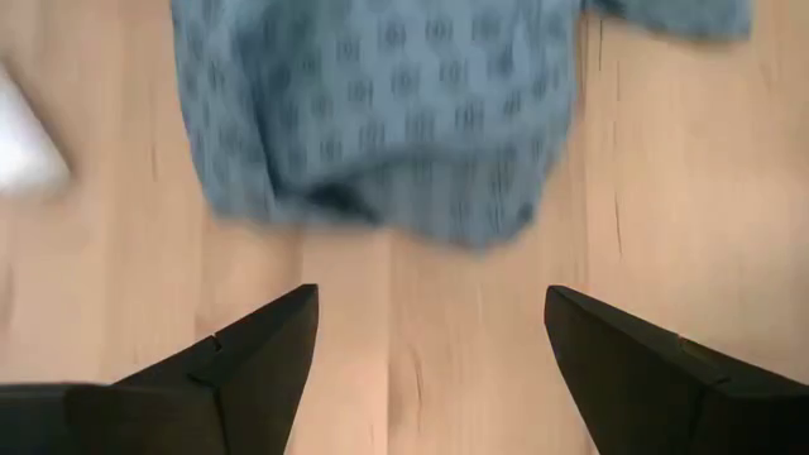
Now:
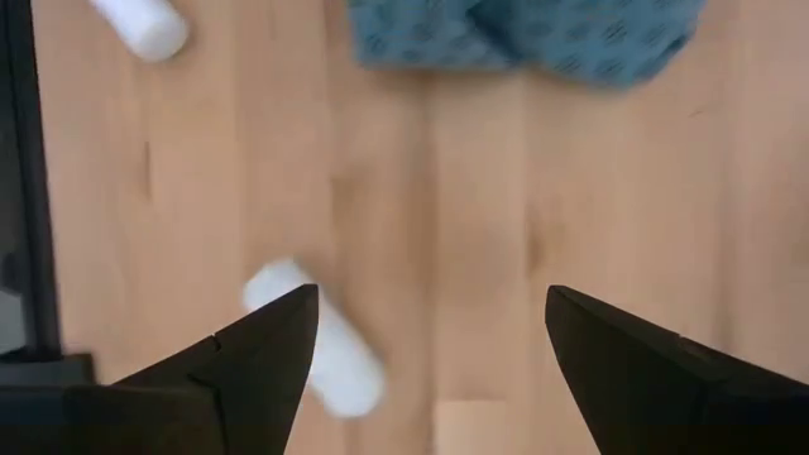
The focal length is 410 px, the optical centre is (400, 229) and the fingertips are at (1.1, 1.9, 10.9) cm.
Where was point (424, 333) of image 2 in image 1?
out of view
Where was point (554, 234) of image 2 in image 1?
[415, 393]
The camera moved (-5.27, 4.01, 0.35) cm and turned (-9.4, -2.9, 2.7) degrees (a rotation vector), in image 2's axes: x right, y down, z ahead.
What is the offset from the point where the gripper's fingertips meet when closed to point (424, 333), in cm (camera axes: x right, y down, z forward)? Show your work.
Same point in image 1: out of view, so can't triangulate
Depth by eye ~ 19.8 cm
Right of the camera = (x - centre x) * depth / focal length = (424 - 400) * 19.8 / 410 = 1.2 cm
Down from the camera = (y - centre y) * depth / focal length = (333 - 229) * 19.8 / 410 = 5.0 cm
From the fingertips = (right, down, depth) - fingertips = (1.2, 5.0, 19.8) - (1.1, 1.9, 10.9) = (0.1, 3.1, 8.9) cm
Between the fingers? no
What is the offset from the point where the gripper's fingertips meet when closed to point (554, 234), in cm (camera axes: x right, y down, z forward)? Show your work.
Same point in image 1: (415, 393)
Lens distortion: small
Without the rotation = (415, 393) rotated by (9.4, 2.9, -2.7) degrees = (440, 318)
Shift in x = 440 - 554 = -114 px
Pixels from centre = 440 - 400 = 40 px
Depth = (focal length * move right - pixels from centre * move ahead) / shift = (410 * (-5.27) - 40 * 0.35) / (-114) = (-2160.7 - 14) / (-114) = -2174.7 / (-114) = 19.1 cm
Right of the camera = (x - centre x) * depth / focal length = (554 - 400) * 19.1 / 410 = 7.2 cm
Down from the camera = (y - centre y) * depth / focal length = (234 - 229) * 19.1 / 410 = 0.2 cm
From the fingertips = (right, down, depth) - fingertips = (7.2, 0.2, 19.1) - (1.1, 1.9, 10.9) = (6.1, -1.7, 8.2) cm
Between the fingers? no
